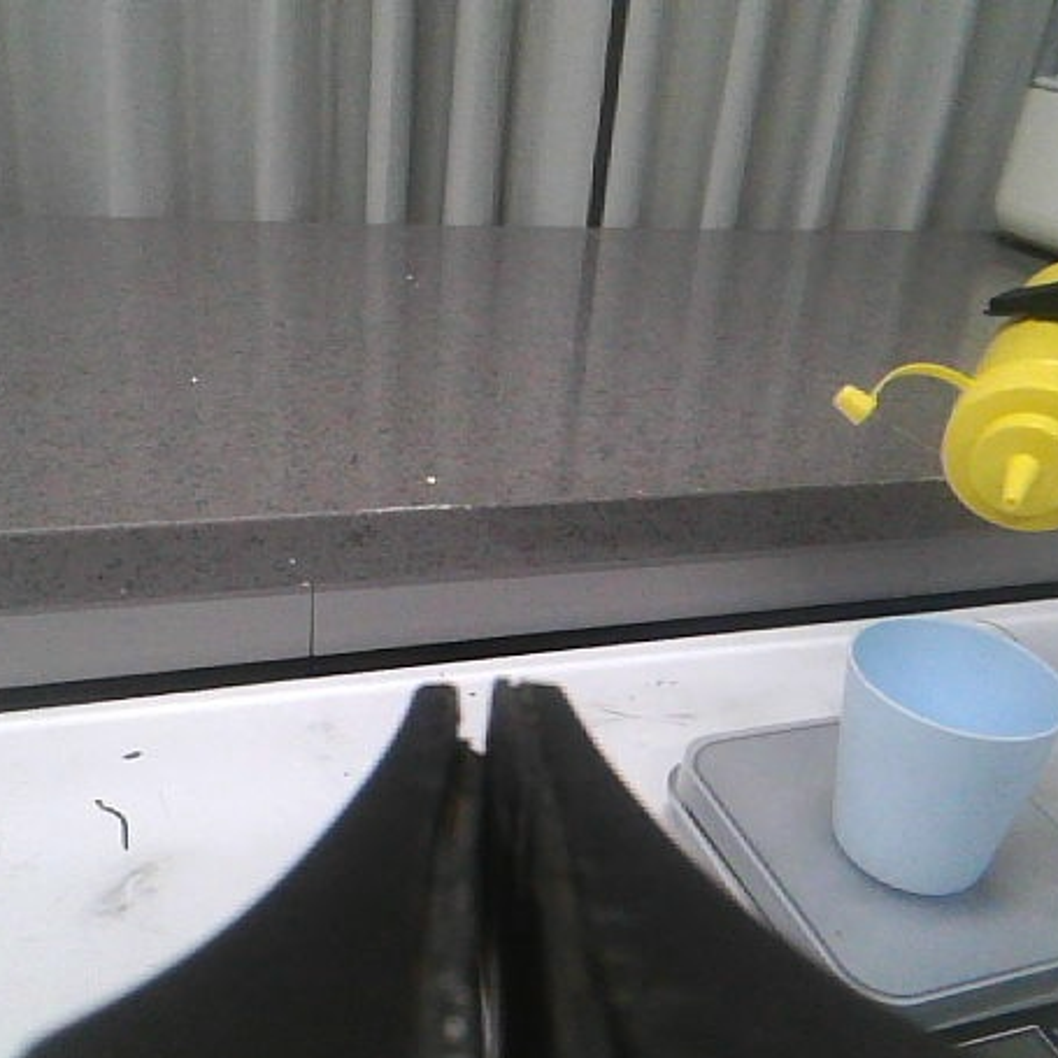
object length the cup near (x=945, y=808): 4 in
the cup near (x=945, y=808) camera range: 16 in
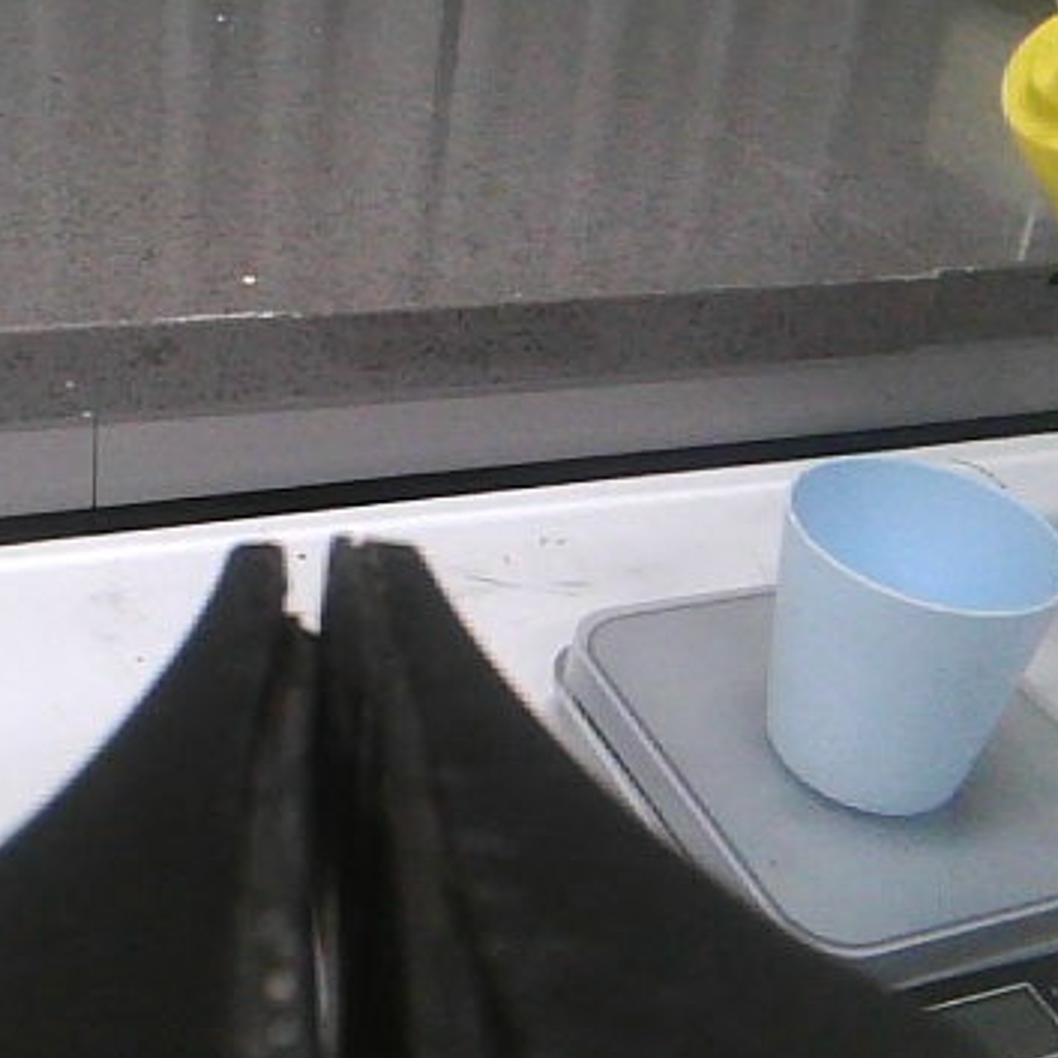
the cup near (x=924, y=633) camera range: 15 in
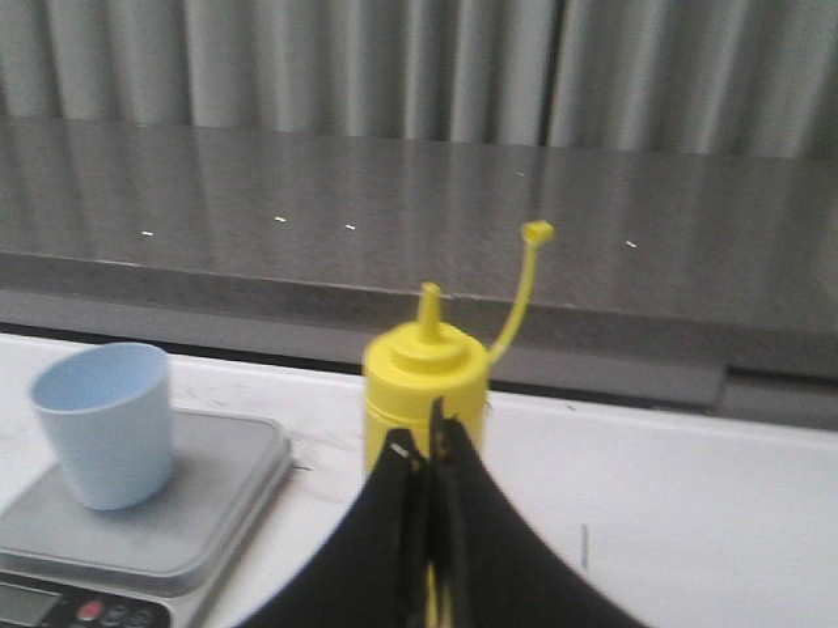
the scale near (x=144, y=565) camera range: 14 in
